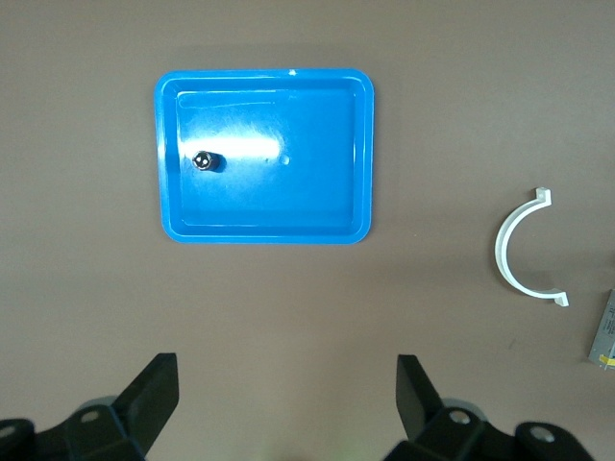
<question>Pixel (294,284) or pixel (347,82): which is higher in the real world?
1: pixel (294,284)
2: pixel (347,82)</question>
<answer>2</answer>
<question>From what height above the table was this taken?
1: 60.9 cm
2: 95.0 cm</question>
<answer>1</answer>
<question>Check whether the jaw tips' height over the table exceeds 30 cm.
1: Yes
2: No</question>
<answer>1</answer>
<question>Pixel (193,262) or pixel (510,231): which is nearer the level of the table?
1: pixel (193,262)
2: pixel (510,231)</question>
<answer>1</answer>
